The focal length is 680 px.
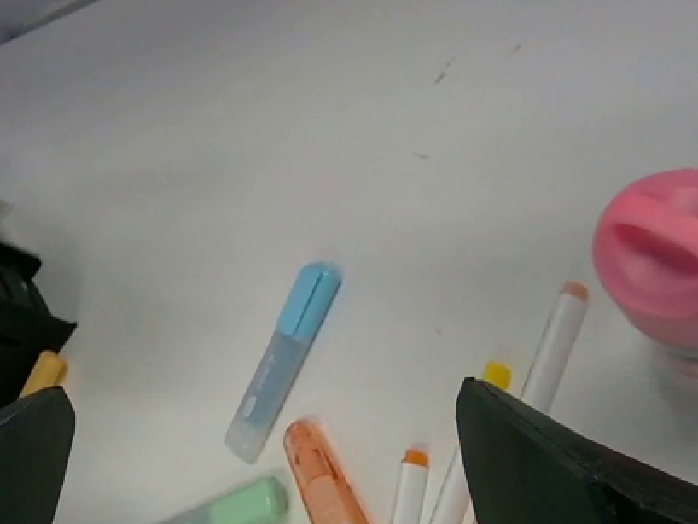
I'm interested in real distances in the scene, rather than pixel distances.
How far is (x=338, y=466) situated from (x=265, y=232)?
163 millimetres

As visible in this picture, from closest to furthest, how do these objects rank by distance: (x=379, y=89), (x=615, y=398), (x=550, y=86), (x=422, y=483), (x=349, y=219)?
(x=615, y=398)
(x=422, y=483)
(x=550, y=86)
(x=349, y=219)
(x=379, y=89)

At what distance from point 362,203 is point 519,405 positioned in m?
0.28

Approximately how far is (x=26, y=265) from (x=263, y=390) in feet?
0.99

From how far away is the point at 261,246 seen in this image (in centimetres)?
43.2

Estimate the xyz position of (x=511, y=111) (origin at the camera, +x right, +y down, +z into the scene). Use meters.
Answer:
(0.084, -0.078, 0.367)

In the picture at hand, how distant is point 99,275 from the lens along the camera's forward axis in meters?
0.52

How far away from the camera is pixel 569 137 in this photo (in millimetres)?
342

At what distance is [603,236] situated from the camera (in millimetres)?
186

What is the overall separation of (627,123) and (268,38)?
28.0cm

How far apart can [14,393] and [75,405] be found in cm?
6.5

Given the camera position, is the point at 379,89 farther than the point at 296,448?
Yes

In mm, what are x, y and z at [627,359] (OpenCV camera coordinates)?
(115, 41, 288)

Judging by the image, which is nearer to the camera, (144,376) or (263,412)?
(263,412)

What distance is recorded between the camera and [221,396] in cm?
40.5

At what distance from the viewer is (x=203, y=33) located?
1.839 ft

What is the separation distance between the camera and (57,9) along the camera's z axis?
784 millimetres

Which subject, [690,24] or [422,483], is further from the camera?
[690,24]

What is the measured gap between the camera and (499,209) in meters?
0.35

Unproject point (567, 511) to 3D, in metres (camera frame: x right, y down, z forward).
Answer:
(0.029, 0.034, 0.092)

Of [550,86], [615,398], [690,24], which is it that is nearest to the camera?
[615,398]

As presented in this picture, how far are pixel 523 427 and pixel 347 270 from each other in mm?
277

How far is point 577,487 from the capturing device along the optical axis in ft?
0.29
